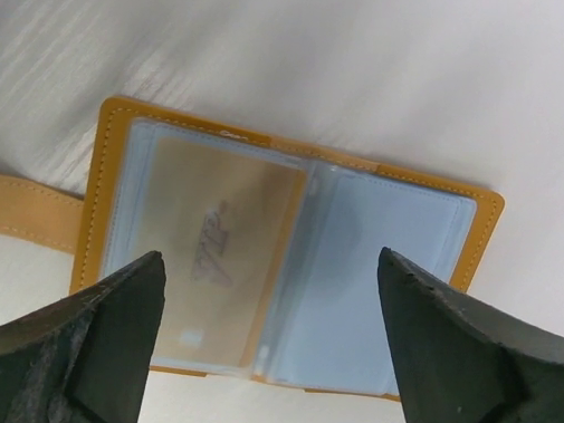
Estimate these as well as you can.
**Could you estimate how far the spot at pixel <280, 194> is from the camera?
[A] 18.4 in
[B] 9.1 in
[C] 12.9 in
[D] 6.4 in**
[D] 6.4 in

**What's the depth of the spot at pixel <462, 76> in this frame?
[A] 4.0 in
[B] 17.1 in
[C] 6.5 in
[D] 10.5 in**
[C] 6.5 in

**What's the distance between the tan-orange card holder located at <294, 262> and the spot at pixel <293, 288>? [inches]**
0.4 in

**Say how far the spot at pixel <280, 194> is from the spot at pixel <220, 229>.
[A] 2.1 in
[B] 0.5 in
[C] 1.0 in
[D] 4.5 in**
[C] 1.0 in

**Check if the spot at pixel <91, 237> is closer to camera than the spot at pixel <280, 373>.
[A] Yes
[B] No**
[A] Yes

**How far off is the tan-orange card holder located at <294, 262> from whoever took this picture?
[A] 3.5 in
[B] 12.7 in
[C] 1.9 in
[D] 6.7 in**
[D] 6.7 in

**How far away from the viewer does the spot at pixel <308, 77> sit?
[A] 4.4 in
[B] 6.1 in**
[B] 6.1 in

**Under 9 in from the camera, the spot at pixel <293, 288>?
[A] Yes
[B] No**
[A] Yes

